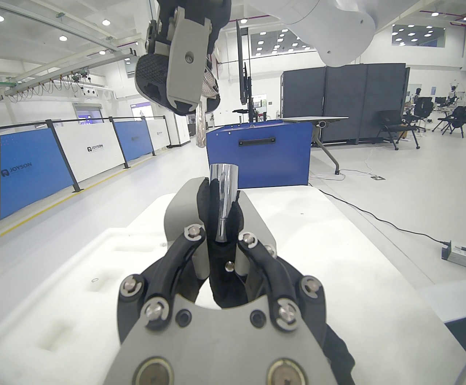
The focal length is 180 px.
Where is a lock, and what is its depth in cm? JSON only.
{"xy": [224, 182], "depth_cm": 11.0}
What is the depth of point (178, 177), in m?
3.007
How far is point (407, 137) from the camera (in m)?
3.802
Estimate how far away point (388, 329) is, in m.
0.192
